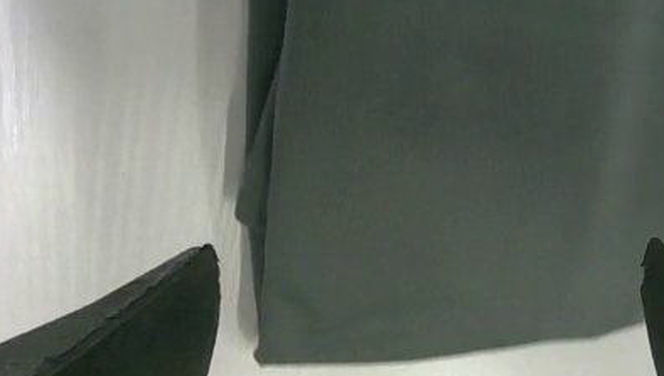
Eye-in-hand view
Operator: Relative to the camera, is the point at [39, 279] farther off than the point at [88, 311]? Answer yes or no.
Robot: Yes.
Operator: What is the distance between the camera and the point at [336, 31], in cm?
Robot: 19.8 cm.
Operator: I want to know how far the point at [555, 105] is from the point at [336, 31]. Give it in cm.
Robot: 7.6 cm.
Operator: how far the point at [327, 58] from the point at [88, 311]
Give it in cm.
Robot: 10.6 cm.
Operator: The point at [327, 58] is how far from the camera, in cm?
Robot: 20.0 cm.
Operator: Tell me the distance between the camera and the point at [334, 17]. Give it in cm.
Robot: 19.6 cm.
